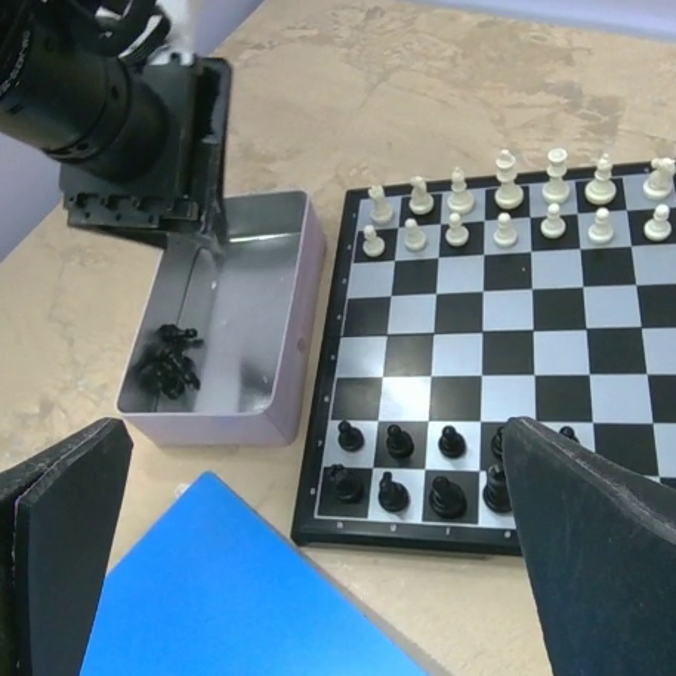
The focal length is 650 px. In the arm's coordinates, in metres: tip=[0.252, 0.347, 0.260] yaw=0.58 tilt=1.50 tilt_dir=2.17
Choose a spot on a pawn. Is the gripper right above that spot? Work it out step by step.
Pawn: pixel (660, 225)
Spot straight below the gripper: (448, 641)
Gap right in the image ≈ 0.168 m
Gap up in the image ≈ 0.237 m
Image right, in the arm's axes = (cos(yaw), sin(yaw)) = (cos(0.58), sin(0.58)) = (0.836, 0.548)
Image up, in the arm's axes = (-sin(yaw), cos(yaw)) = (-0.548, 0.836)
Move = gap right × image right + gap up × image up = 0.168 × (0.836, 0.548) + 0.237 × (-0.548, 0.836) = (0.011, 0.290) m
New position = tip + move = (0.252, 0.347) + (0.011, 0.290) = (0.263, 0.637) m
Distance to move = √(0.011² + 0.290²) = 0.290 m
Lined up (within 0.02 m)? 0.290 ≥ 0.02, so no
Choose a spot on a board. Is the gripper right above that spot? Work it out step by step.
Board: pixel (616, 339)
Spot straight below the gripper: (448, 641)
Gap right in the image ≈ 0.123 m
Gap up in the image ≈ 0.161 m
Image right, in the arm's axes = (cos(yaw), sin(yaw)) = (cos(0.58), sin(0.58)) = (0.836, 0.548)
Image up, in the arm's axes = (-sin(yaw), cos(yaw)) = (-0.548, 0.836)
Move = gap right × image right + gap up × image up = 0.123 × (0.836, 0.548) + 0.161 × (-0.548, 0.836) = (0.015, 0.202) m
New position = tip + move = (0.252, 0.347) + (0.015, 0.202) = (0.267, 0.549) m
Distance to move = √(0.015² + 0.202²) = 0.203 m
Lined up (within 0.02 m)? 0.203 ≥ 0.02, so no
